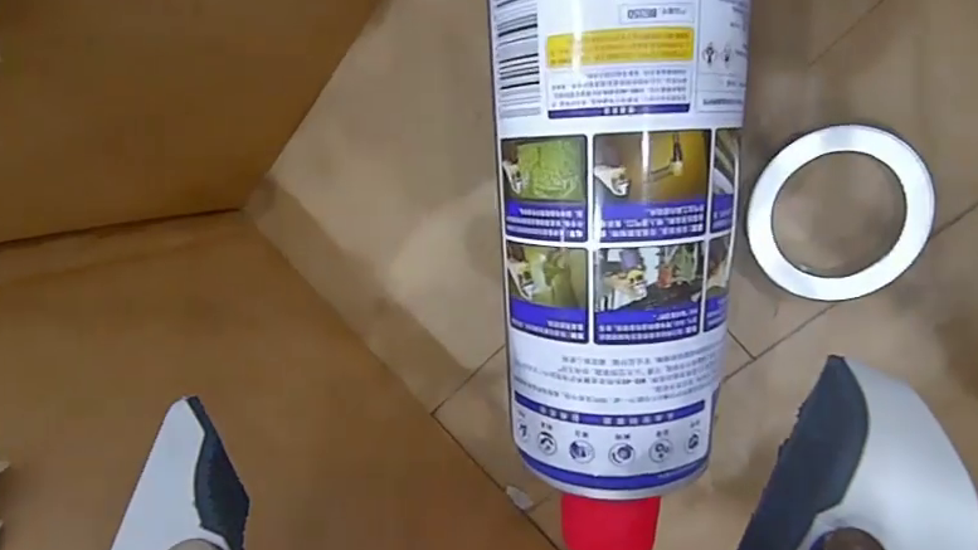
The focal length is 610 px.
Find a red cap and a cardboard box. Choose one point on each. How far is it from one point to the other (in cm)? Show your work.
Red cap: at (612, 533), depth ≈ 19.7 cm
Cardboard box: at (52, 242), depth ≈ 17.4 cm
Offset across the image ≈ 19.0 cm
Depth offset = 19.7 − 17.4 = 2.3 cm
Distance = √(offset across the image² + depth offset²) = √(19.0² + 2.3²) = 19.1 cm
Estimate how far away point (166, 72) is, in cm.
15.2
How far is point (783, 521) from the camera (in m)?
0.088
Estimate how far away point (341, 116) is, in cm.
22.5
